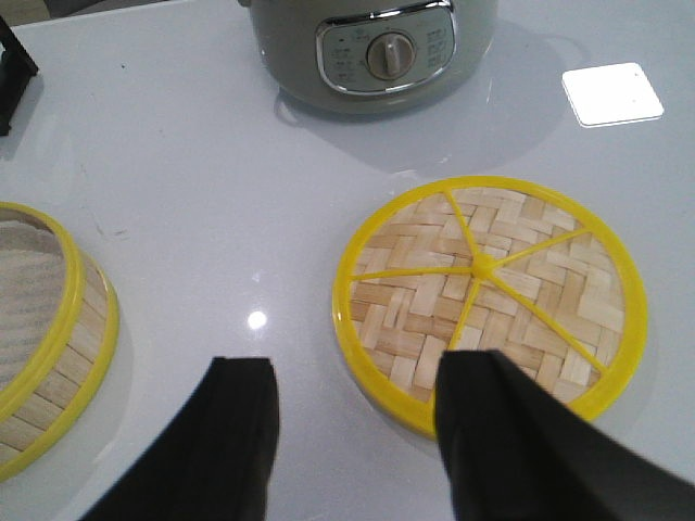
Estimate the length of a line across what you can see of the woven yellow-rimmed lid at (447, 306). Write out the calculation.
Physical size ≈ 21.7 cm
Edges: (333, 319), (641, 285)
Apparent size = √((641 − 333)² + (319 − 285)²) = 310 px
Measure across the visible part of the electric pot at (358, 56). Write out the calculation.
Physical size ≈ 21.2 cm
Edges: (262, 56), (481, 56)
Apparent size = 481 − 262 = 219 px
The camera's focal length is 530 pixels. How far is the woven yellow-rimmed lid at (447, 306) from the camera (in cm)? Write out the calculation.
Depth = focal length × physical size ÷ apparent size = 530 × 21.7 ÷ 310 = 37.1 cm
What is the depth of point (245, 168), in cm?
52.5
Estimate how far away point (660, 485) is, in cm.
6.5
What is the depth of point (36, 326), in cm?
41.0
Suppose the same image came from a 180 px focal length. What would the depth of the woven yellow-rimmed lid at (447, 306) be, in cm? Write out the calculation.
Depth = focal length × physical size ÷ apparent size = 180 × 21.7 ÷ 310 = 12.6 cm
